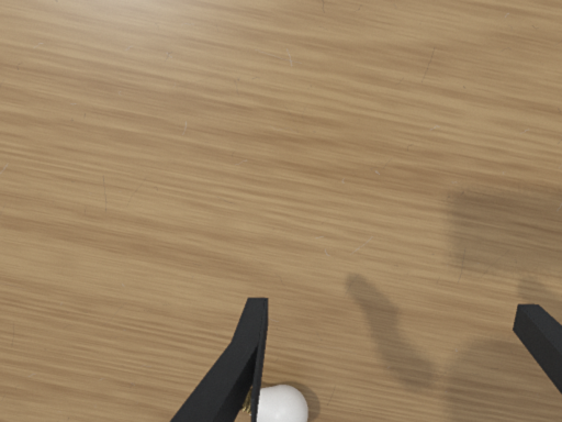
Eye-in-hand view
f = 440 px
So is the bulb at (x=279, y=404) further from the camera than 90 mm, would you say?
Yes.
what's the real distance the point at (x=20, y=389) to the bulb at (x=279, y=404)
158 mm.
In this picture, how far from the camera is the point at (x=483, y=115)?
204 mm.
Does the gap between the lens and the point at (x=20, y=389) exceed 100 mm?
Yes.
Would you say the point at (x=351, y=113) lies more than 300 mm from where the camera is?
No.
Does the point at (x=302, y=211) sit beyond the 300 mm mark from the camera?
No.
In this picture, how far from the camera is the point at (x=257, y=136)?
211 mm.
